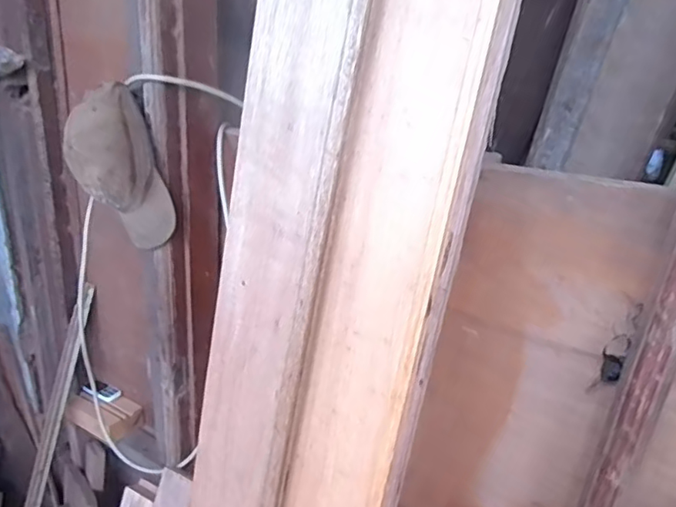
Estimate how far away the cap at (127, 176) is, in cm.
90.6
